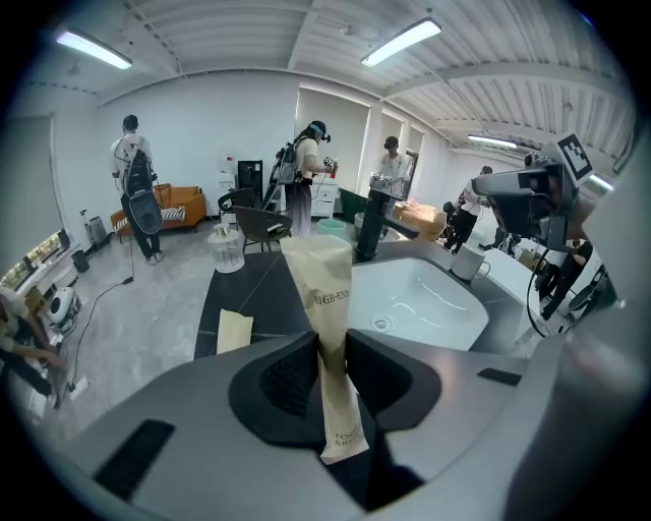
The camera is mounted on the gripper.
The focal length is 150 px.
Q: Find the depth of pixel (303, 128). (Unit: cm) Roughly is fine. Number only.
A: 232
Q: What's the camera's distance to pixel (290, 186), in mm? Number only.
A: 1453
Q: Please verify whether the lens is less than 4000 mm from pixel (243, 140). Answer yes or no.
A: yes
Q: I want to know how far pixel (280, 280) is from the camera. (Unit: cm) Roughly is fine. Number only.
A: 31
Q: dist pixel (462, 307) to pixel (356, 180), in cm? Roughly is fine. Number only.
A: 352
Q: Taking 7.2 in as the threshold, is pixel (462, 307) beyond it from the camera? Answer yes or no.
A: yes
